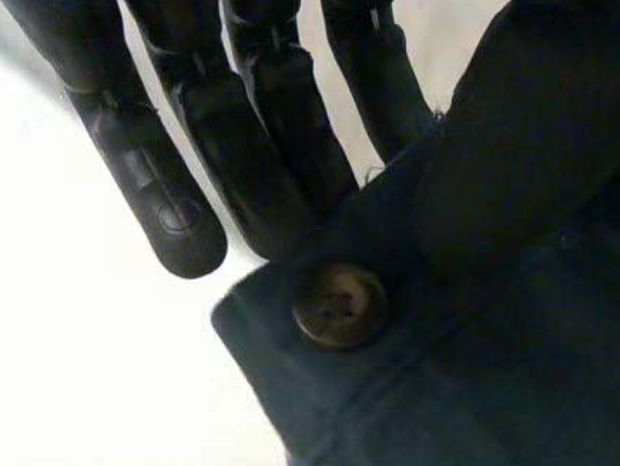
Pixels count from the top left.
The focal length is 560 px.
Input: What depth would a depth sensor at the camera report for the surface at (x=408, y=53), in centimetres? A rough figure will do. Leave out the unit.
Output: 52
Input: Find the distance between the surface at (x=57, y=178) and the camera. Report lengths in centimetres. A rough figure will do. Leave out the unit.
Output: 55
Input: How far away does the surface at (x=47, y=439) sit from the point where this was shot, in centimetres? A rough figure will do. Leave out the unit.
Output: 55
